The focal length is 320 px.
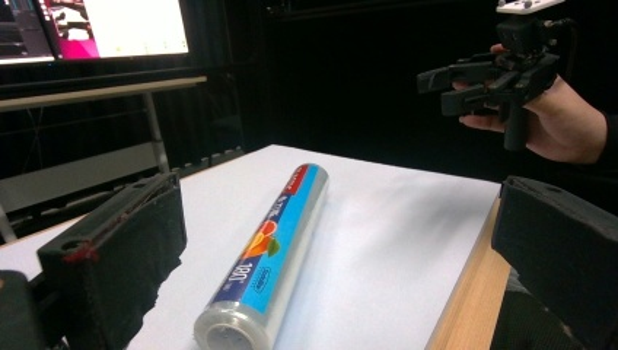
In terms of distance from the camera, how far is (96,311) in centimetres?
5.8

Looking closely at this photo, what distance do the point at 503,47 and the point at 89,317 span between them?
42.8 cm

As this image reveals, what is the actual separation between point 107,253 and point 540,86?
386 millimetres

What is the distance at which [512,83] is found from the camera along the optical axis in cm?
31.7

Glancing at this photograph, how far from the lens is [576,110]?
0.327m

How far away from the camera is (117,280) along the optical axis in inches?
2.53

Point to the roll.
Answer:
[277,241]

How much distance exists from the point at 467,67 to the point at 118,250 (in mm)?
418

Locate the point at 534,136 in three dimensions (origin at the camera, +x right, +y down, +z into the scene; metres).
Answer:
(0.270, -0.047, 0.377)

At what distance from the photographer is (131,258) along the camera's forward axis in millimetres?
69

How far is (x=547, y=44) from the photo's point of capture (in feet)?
1.022

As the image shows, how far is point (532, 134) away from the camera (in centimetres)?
37.7

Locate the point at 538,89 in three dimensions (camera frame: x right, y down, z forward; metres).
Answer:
(0.231, -0.086, 0.317)

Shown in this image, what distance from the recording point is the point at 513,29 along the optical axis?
315 mm

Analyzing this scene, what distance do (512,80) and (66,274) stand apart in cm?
37.7
